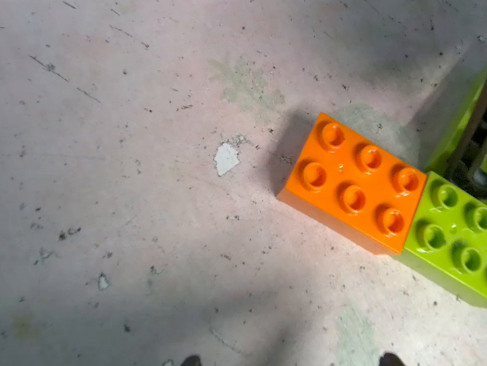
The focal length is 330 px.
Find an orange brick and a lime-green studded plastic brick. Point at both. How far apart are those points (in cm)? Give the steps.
Orange brick: pixel (352, 185), depth ≈ 11.5 cm
Lime-green studded plastic brick: pixel (467, 247), depth ≈ 11.7 cm
Offset in the image plane ≈ 4.6 cm
Depth offset = 11.7 - 11.5 = 0.2 cm
Total distance = √(offset in the image plane² + depth offset²) = √(4.6² + 0.2²) = 4.6 cm
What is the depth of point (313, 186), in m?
0.113
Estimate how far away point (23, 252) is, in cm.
11.2
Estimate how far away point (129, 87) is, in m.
0.131
